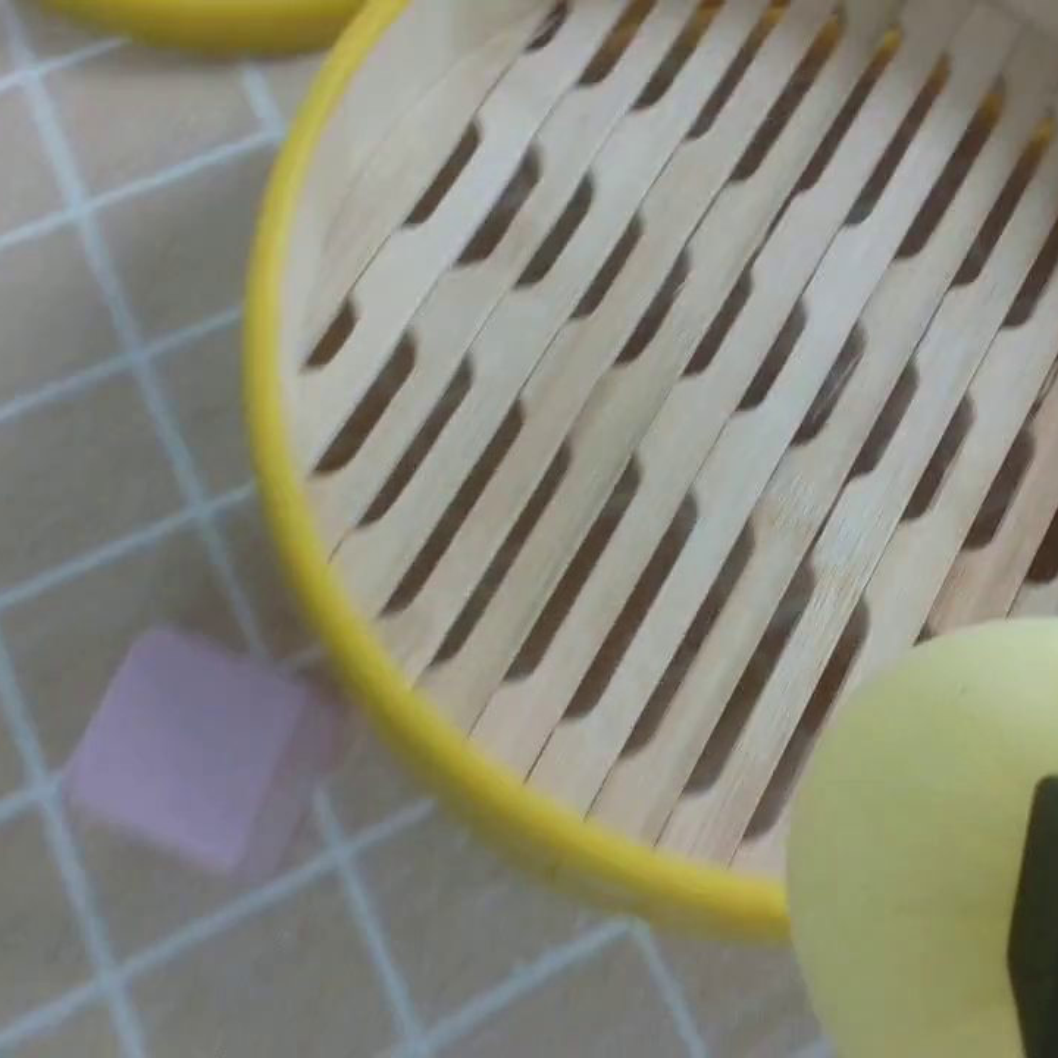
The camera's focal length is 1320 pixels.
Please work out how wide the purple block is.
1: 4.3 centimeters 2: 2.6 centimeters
1

